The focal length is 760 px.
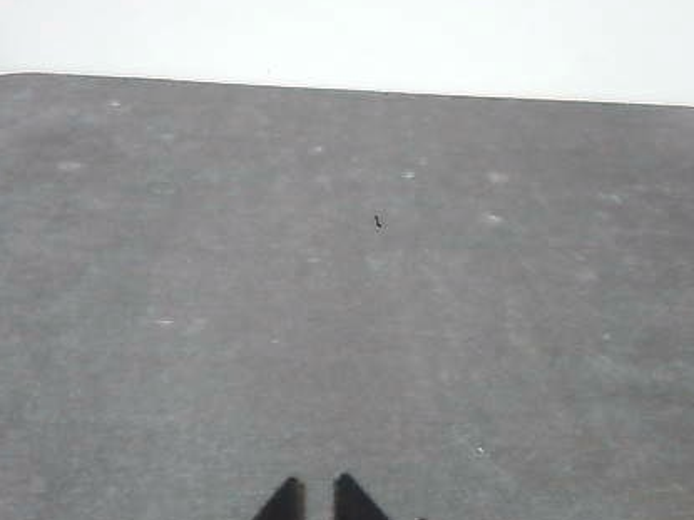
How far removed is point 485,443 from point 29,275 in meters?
0.253

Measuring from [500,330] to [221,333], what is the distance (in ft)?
0.462

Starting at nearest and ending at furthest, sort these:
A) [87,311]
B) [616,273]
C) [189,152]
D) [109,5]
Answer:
[87,311], [616,273], [189,152], [109,5]

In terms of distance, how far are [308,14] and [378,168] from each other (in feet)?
0.687

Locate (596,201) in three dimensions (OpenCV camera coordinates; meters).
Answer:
(0.174, -0.040, 0.543)

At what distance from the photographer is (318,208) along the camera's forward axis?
50.0 centimetres

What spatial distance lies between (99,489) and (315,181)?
309 mm

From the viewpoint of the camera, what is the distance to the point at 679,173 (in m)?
0.600

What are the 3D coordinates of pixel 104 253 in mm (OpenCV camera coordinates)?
(-137, -4, 427)

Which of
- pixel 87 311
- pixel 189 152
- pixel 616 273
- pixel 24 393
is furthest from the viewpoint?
pixel 189 152

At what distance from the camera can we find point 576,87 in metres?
0.749

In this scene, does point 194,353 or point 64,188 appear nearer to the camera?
point 194,353

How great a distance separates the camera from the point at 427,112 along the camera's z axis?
27.11 inches

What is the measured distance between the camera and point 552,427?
0.322 metres

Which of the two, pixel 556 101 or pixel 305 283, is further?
pixel 556 101

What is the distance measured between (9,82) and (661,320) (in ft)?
1.883

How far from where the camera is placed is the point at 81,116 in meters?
0.620

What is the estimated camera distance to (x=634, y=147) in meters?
0.644

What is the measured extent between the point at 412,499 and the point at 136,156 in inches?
14.48

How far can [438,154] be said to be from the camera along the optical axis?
0.602 metres

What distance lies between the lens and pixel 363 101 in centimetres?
70.6

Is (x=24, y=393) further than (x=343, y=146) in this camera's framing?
No

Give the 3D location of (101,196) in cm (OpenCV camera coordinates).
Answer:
(-15.9, -4.1, 49.1)
